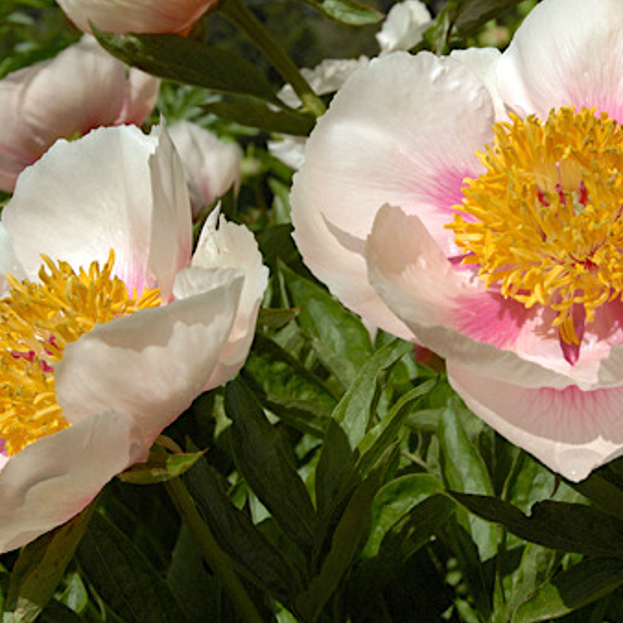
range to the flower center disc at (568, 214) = 0.422 m
